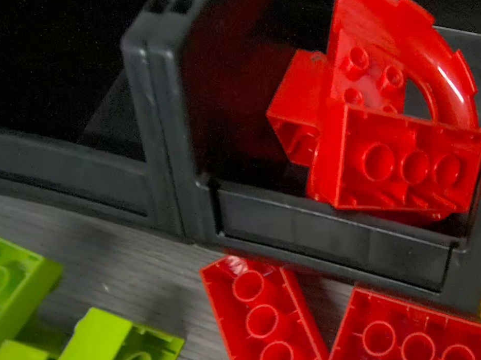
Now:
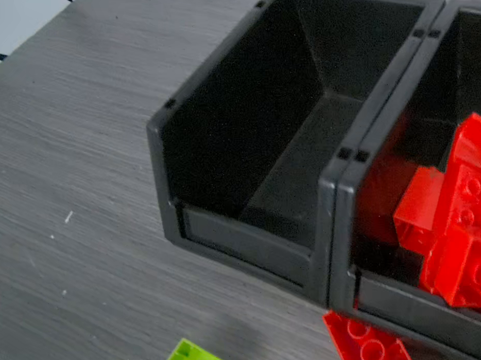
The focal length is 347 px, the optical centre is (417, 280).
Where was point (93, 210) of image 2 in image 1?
out of view
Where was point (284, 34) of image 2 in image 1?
out of view
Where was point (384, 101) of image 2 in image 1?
out of view
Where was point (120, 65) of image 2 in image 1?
out of view
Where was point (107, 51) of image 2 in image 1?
out of view
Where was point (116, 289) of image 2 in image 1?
out of view
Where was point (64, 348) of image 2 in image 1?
out of view
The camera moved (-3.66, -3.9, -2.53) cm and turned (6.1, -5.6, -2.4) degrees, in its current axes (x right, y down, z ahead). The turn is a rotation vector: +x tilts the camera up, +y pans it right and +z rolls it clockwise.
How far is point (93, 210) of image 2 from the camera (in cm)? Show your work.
In image 1: out of view, so can't triangulate
Estimated depth ≈ 27.8 cm
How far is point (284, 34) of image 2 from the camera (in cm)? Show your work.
In image 1: out of view, so can't triangulate
Estimated depth ≈ 24.6 cm
